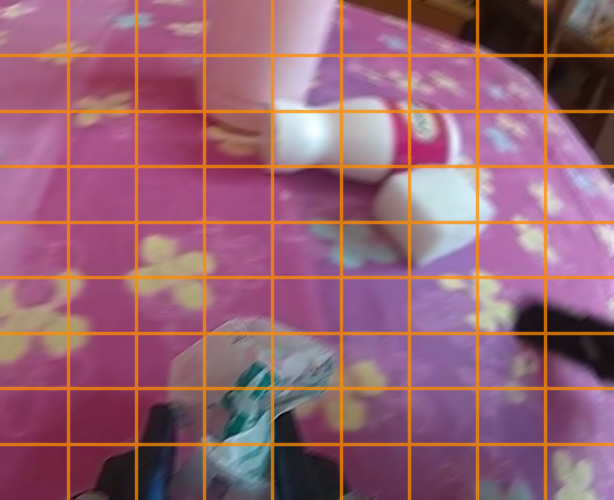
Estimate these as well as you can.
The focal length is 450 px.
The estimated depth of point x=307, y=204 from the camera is 236 mm.
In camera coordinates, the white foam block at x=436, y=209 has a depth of 217 mm.
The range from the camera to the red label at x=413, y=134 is 236 mm.
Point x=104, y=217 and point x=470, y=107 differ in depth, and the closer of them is point x=104, y=217.
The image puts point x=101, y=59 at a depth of 291 mm.
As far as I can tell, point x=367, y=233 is 235 mm from the camera.
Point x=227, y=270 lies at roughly 191 mm from the camera.
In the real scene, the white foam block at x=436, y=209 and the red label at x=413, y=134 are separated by 46 mm, point to point.
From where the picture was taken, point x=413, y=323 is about 204 mm away.
